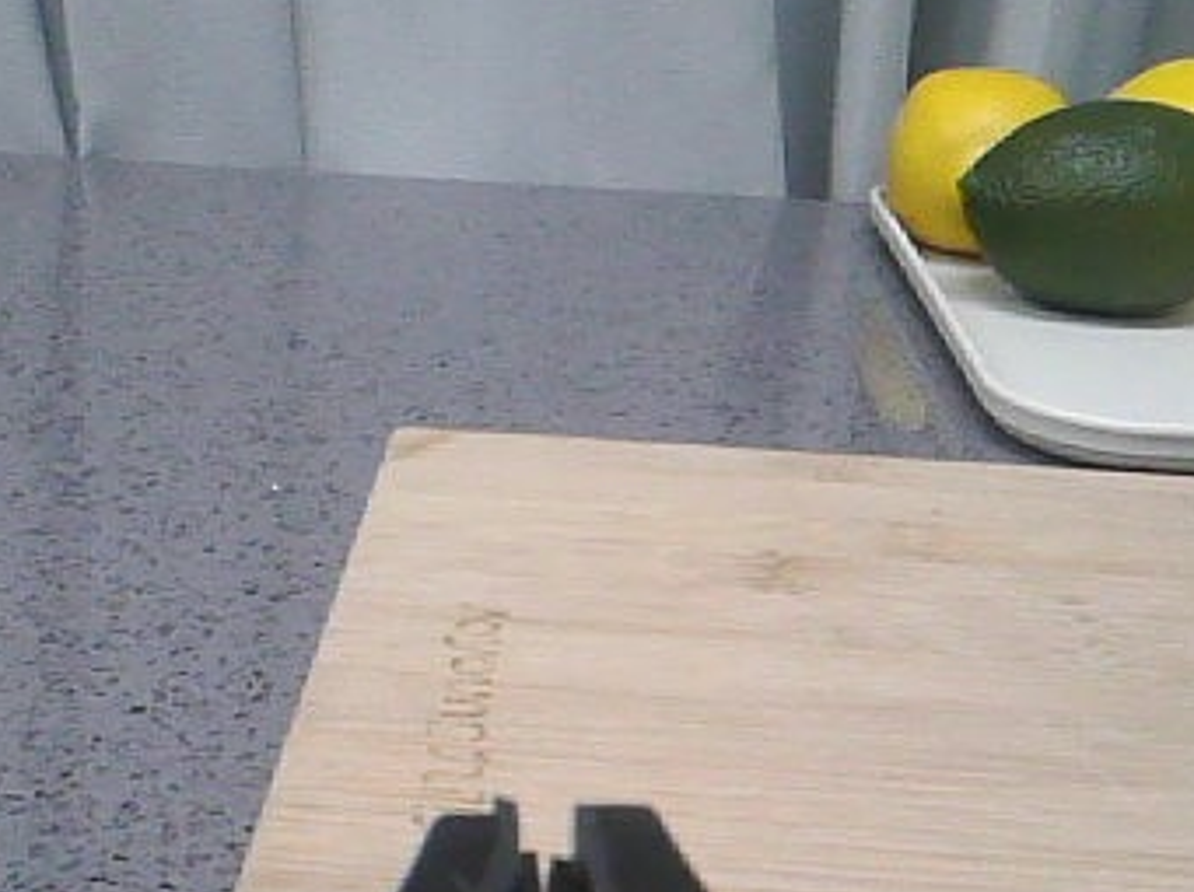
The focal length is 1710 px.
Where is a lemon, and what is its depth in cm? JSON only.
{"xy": [954, 113], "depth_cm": 56.6}
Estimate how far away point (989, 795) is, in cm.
25.3
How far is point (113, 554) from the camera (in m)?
0.350
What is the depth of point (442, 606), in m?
0.300
